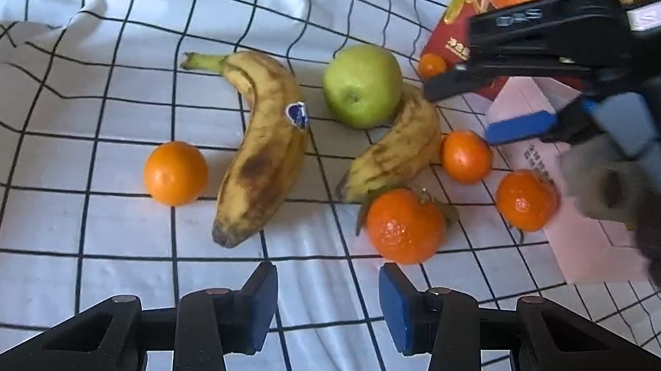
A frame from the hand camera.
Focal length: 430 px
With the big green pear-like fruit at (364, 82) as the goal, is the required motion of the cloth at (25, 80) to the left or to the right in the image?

Right

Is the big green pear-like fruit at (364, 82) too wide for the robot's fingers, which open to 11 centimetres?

No

